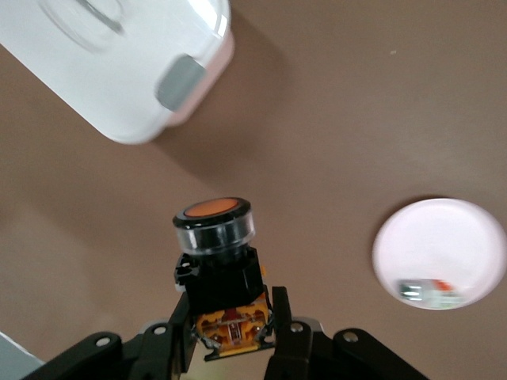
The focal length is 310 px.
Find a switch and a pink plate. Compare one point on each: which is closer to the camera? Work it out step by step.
Switch: at (215, 262), depth ≈ 13.0 cm
Pink plate: at (455, 230), depth ≈ 47.7 cm
Depths: 13.0 < 47.7
Closer: switch
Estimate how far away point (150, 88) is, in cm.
37.4
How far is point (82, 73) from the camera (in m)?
0.392
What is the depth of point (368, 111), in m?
0.474
